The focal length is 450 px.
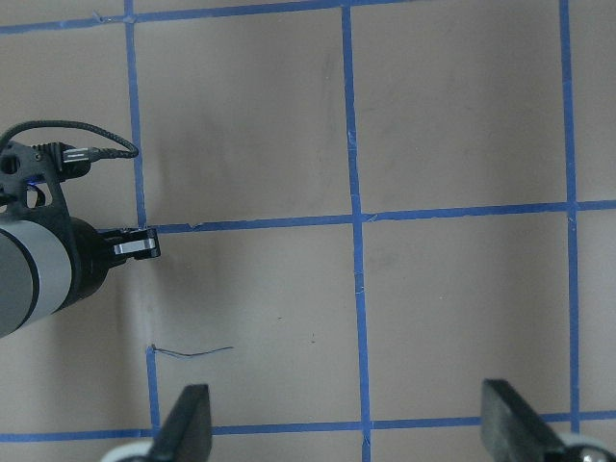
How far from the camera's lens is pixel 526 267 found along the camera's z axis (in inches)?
19.58

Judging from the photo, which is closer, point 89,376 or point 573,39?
point 573,39

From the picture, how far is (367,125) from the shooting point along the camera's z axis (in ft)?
1.61

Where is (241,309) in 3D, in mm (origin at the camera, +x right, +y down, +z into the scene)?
(-78, 88, 512)

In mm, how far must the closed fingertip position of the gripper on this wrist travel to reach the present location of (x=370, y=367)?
369

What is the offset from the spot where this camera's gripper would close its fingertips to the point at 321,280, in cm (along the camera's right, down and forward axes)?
(0.2, -0.3, 34.6)

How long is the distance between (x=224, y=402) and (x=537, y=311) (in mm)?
371

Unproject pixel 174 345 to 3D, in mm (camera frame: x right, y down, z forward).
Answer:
(-155, 130, 516)

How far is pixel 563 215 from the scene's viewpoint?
492 millimetres

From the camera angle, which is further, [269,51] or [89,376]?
[89,376]

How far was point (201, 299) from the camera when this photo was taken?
51.2cm

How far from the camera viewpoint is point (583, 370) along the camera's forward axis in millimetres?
503

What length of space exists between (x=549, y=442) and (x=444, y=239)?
401 mm

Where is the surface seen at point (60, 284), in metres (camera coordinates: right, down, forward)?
(-0.190, 0.040, 0.341)

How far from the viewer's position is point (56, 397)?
52.4 centimetres

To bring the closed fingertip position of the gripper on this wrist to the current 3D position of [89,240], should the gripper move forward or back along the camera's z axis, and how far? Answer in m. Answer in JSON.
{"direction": "forward", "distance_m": 0.225}

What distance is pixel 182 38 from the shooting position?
490 millimetres

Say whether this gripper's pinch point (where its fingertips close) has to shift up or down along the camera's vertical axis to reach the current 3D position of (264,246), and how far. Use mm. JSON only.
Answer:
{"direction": "up", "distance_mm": 42}

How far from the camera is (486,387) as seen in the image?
14.2 centimetres

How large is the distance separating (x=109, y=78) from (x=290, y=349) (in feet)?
1.20

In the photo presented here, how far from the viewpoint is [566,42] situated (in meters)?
0.48

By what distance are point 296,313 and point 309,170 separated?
0.16 meters

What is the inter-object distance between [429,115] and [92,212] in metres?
0.39

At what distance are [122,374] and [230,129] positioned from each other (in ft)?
1.01
